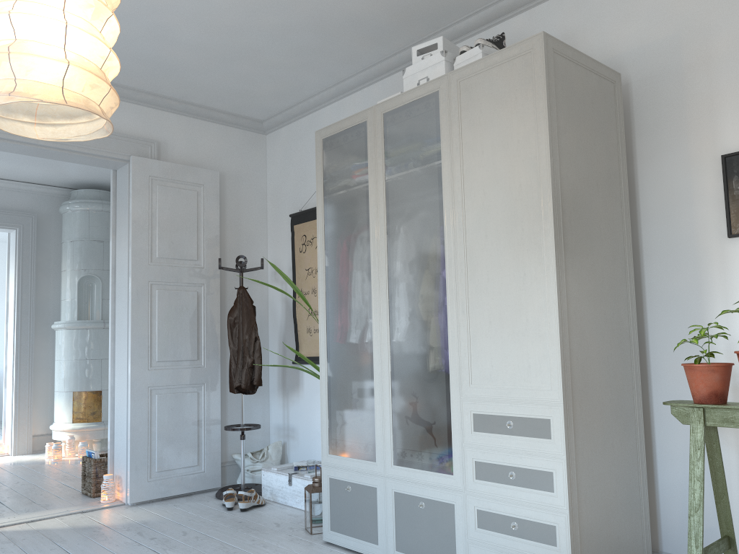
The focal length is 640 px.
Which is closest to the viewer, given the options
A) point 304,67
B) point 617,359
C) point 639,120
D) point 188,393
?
point 617,359

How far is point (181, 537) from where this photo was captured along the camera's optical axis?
347cm

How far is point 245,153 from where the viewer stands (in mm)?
5092

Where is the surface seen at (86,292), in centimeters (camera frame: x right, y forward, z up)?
(-296, 669, -4)

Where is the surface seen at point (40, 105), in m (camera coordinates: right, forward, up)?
(-0.91, 1.78, 0.51)

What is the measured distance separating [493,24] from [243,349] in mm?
2589

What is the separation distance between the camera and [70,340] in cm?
649

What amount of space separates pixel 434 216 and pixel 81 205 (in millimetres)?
3777

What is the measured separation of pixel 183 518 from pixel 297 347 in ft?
4.73

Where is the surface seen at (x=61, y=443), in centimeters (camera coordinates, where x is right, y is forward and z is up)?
(-310, 644, -156)

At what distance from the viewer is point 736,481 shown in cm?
255

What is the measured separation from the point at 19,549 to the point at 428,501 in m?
2.19

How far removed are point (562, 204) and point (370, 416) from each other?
3354 millimetres

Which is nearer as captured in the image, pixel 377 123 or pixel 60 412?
pixel 377 123

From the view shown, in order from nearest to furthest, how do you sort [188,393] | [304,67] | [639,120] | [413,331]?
[639,120]
[304,67]
[188,393]
[413,331]

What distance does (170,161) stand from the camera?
465cm

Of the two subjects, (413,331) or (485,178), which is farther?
(413,331)

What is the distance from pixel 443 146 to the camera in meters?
2.79

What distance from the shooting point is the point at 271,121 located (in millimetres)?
5032

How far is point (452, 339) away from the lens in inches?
106

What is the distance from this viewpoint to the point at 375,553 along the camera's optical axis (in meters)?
3.00

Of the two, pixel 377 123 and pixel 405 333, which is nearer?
pixel 377 123

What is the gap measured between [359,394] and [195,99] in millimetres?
2773
